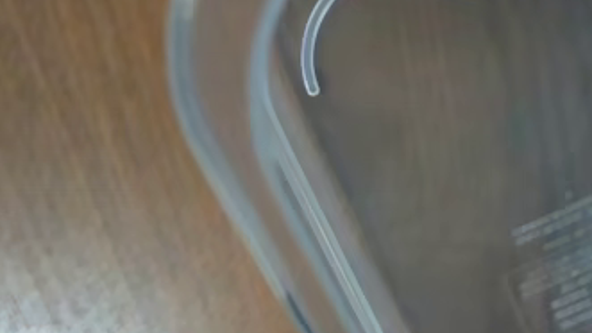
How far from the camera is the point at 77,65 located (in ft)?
0.481

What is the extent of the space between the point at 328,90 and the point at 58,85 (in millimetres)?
70

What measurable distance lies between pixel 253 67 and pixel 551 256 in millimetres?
104

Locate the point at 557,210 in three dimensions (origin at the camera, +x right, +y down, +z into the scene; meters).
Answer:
(0.075, 0.013, 0.172)

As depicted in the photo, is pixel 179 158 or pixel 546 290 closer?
pixel 179 158

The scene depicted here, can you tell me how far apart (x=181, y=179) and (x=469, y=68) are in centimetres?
8.2

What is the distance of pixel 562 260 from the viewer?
0.580ft

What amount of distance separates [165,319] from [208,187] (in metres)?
0.043

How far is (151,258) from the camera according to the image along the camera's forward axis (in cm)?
16.3

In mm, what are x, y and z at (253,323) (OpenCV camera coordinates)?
(-13, 47, 172)

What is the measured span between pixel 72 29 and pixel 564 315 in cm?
16.5

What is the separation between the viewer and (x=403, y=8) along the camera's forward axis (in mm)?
151

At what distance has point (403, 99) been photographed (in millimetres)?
158

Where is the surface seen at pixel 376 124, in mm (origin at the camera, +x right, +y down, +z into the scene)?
(21, -11, 158)

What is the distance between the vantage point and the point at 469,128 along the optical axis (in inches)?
6.38

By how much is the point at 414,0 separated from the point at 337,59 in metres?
0.024

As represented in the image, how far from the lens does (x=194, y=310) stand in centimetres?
16.9

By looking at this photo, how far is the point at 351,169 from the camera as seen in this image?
16.1cm

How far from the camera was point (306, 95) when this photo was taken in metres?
0.154

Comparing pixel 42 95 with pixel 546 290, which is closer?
pixel 42 95
